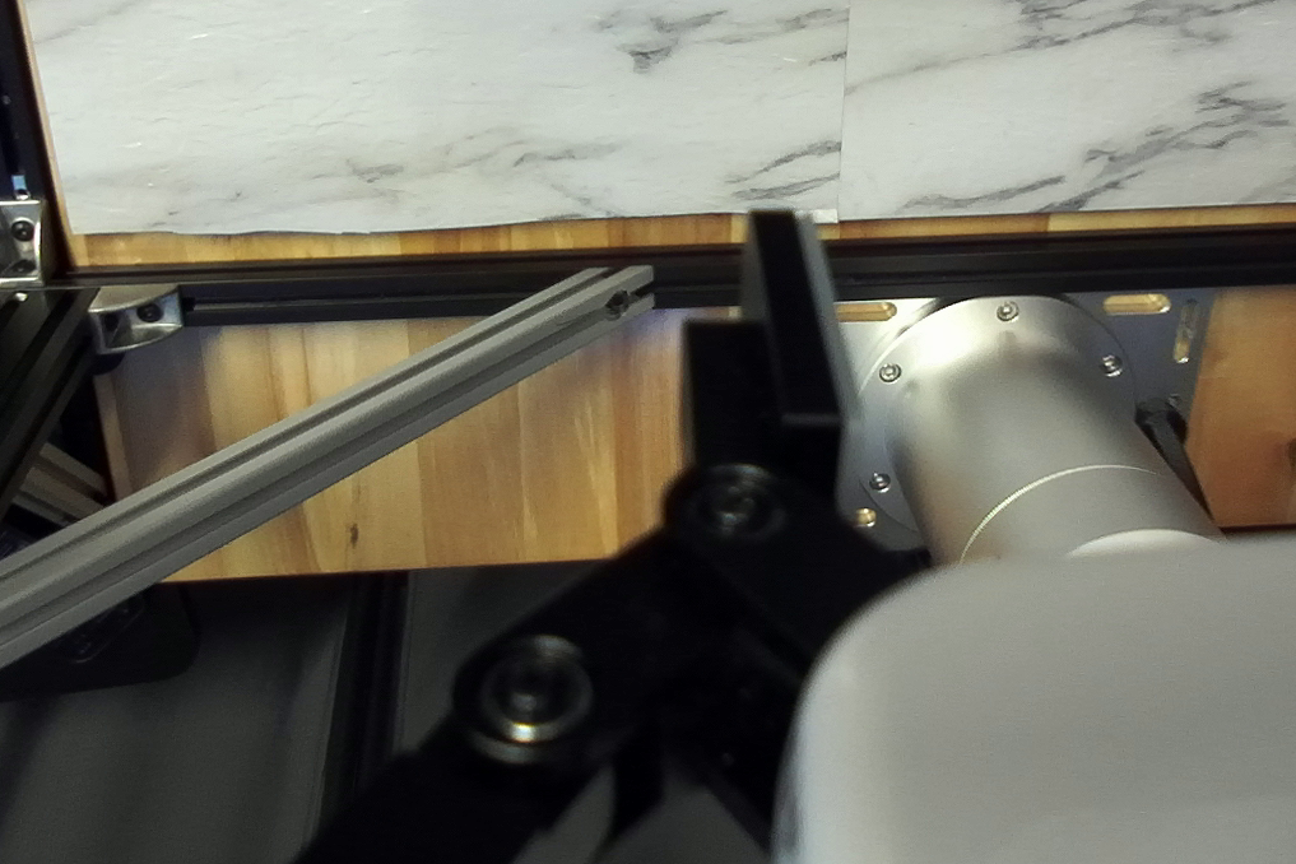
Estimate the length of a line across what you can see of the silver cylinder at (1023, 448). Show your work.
Real size ≈ 9.2 cm
Edge pixels: (911, 505), (1129, 395)
Size in pixels = √((1129 - 911)² + (505 - 395)²) = 244 px
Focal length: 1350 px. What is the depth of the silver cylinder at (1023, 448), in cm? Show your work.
Depth = focal length · real size / size in pixels = 1350 · 9.2 / 244 = 50.9 cm
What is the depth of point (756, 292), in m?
0.12
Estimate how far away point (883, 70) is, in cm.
52.7
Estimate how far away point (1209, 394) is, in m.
0.60
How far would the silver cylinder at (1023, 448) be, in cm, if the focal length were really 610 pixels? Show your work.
Depth = focal length · real size / size in pixels = 610 · 9.2 / 244 = 23.0 cm
